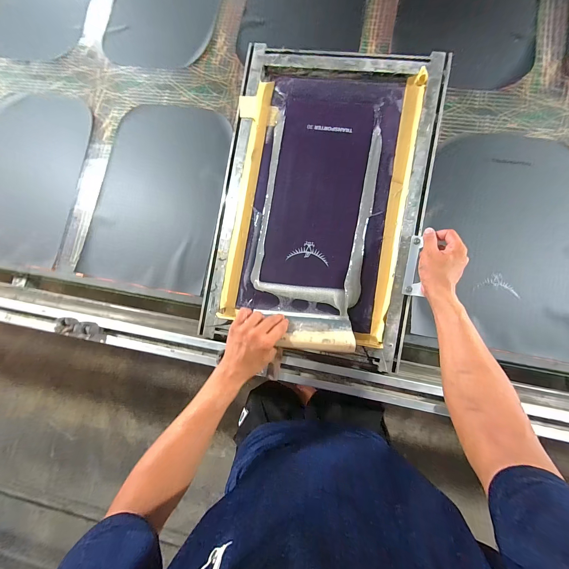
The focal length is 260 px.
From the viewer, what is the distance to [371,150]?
55.6cm

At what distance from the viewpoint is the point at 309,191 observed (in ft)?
1.873

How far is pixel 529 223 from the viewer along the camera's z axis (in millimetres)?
552

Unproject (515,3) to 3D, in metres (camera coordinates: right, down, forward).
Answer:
(0.539, -0.654, 0.599)

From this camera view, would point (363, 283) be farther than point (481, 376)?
Yes

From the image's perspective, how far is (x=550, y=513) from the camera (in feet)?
0.701

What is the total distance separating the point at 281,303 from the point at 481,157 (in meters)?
0.563

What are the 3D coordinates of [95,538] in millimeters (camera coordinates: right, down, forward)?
(-197, 265, 269)

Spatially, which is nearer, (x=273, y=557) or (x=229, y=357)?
(x=273, y=557)

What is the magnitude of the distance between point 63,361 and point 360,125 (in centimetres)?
188.3

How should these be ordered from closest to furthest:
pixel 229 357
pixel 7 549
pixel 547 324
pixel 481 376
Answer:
pixel 481 376 → pixel 229 357 → pixel 547 324 → pixel 7 549

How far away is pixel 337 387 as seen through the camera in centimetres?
53.1

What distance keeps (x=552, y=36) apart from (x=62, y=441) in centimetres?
246.2

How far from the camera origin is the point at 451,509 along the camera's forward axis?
0.866ft

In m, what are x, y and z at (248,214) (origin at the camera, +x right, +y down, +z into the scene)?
(-0.083, -0.161, 0.587)

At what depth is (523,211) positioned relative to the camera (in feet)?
1.834

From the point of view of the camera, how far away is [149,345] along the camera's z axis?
589 mm

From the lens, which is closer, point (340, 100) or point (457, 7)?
point (340, 100)

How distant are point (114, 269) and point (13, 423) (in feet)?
5.283

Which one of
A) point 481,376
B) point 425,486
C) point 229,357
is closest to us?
point 425,486

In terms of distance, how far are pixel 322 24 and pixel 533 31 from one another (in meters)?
0.495

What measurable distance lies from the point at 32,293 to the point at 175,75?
0.684 m

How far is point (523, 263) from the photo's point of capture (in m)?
0.534
